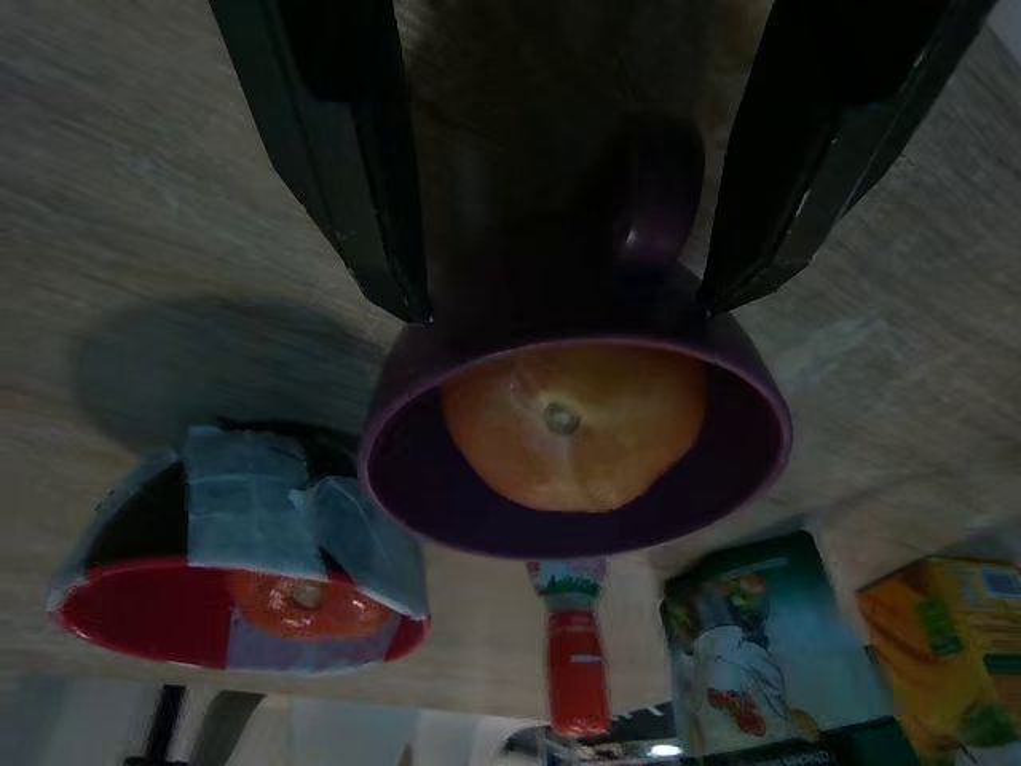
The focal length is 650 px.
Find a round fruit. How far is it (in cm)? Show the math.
Pixel: (562, 426)
Edge pixels: (449, 427), (699, 427)
Size in the image = 699 − 449 = 250 px
Real size ≈ 5.7 cm
Depth = focal length × real size ÷ size in the image = 650 × 5.7 ÷ 250 = 14.8 cm
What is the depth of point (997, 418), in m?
0.230
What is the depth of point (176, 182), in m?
0.148
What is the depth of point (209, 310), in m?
0.182
